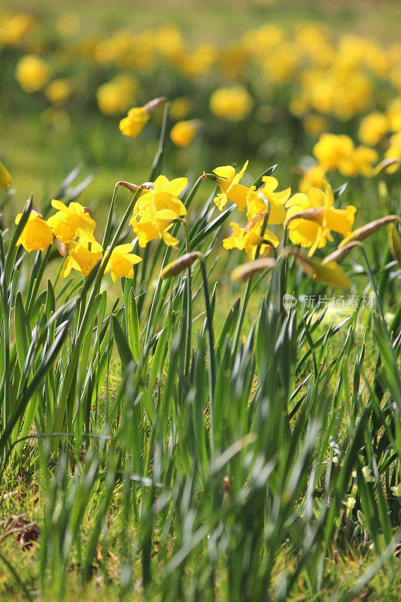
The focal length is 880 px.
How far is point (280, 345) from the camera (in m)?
0.848
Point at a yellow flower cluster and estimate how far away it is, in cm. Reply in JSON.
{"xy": [284, 211], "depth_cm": 87.9}
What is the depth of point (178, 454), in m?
0.886
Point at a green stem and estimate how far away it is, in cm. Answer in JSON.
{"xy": [211, 353], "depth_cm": 88.6}
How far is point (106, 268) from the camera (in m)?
0.933
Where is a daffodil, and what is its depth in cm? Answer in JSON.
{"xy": [159, 211], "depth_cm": 87.8}
